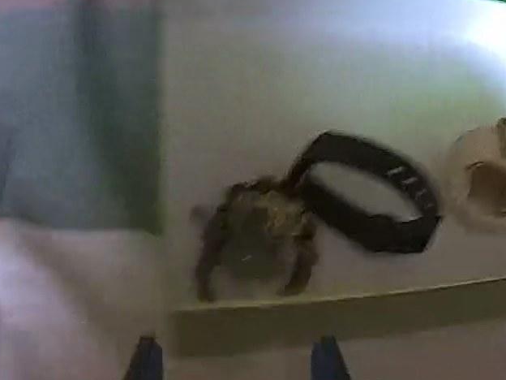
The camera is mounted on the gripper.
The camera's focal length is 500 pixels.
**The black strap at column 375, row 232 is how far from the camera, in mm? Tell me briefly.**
230 millimeters or so.

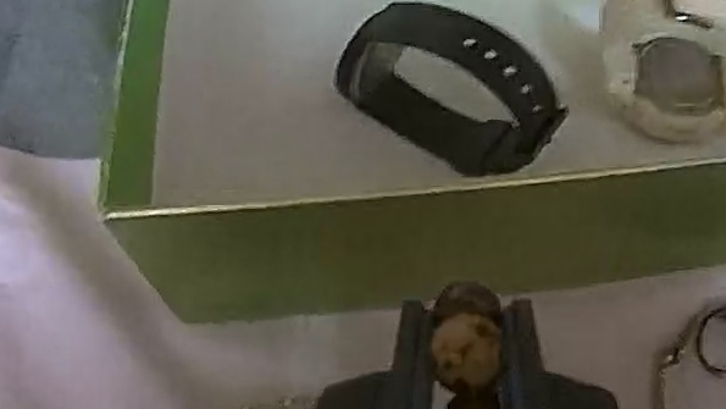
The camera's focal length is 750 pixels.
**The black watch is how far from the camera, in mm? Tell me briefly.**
207 millimeters or so.

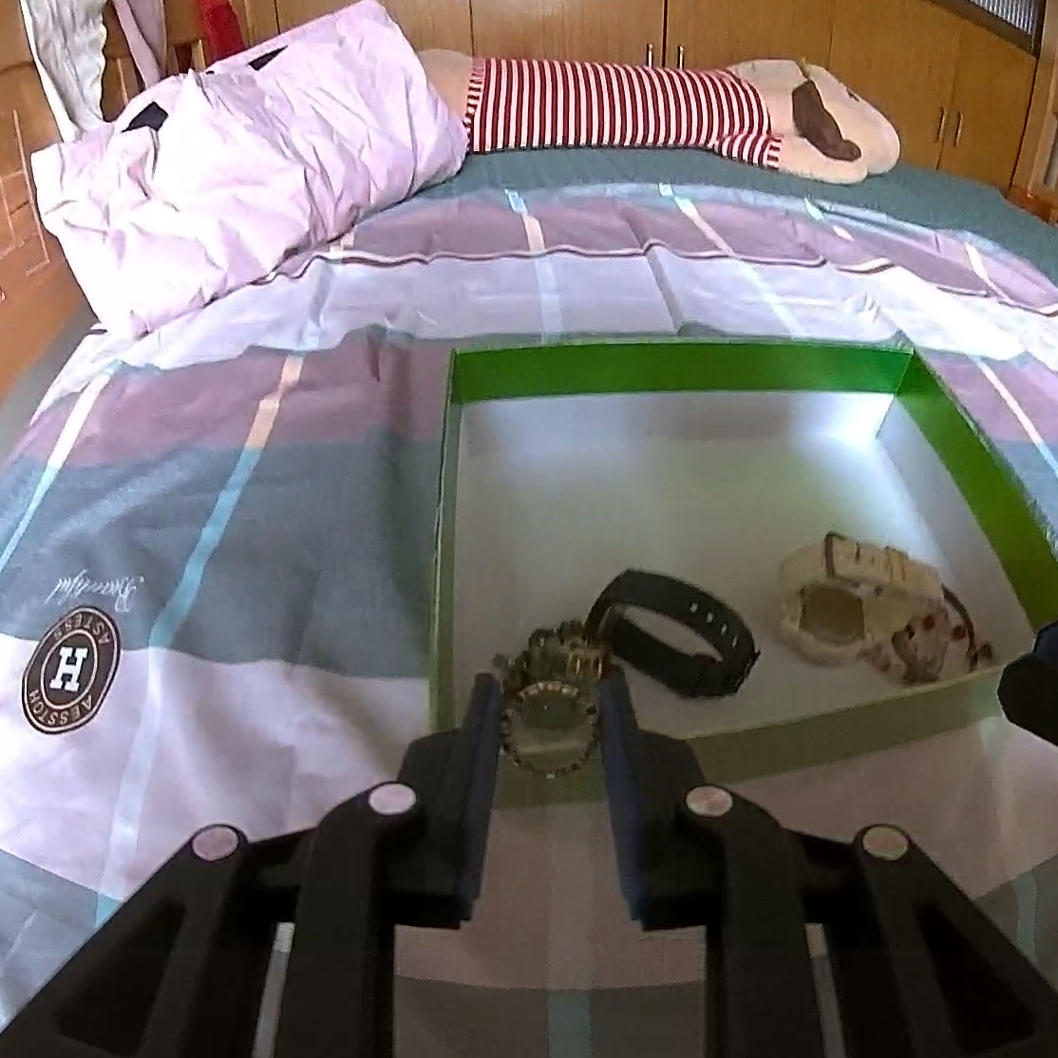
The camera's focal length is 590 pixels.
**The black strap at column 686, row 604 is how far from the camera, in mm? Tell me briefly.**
212 millimeters or so.

